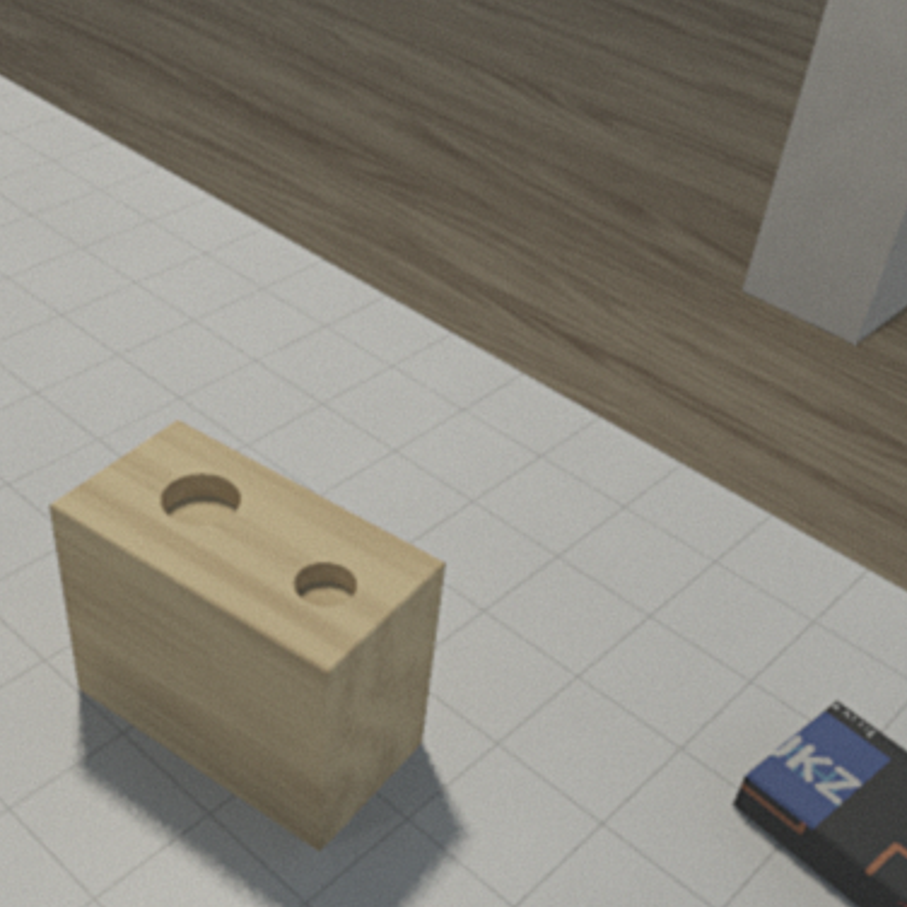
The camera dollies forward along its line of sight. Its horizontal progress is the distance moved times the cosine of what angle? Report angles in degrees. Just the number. 38
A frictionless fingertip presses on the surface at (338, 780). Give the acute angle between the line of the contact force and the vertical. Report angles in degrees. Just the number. 90
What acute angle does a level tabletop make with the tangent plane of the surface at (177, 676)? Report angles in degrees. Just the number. 90
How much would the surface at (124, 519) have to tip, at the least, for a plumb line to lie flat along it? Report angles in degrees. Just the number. 90
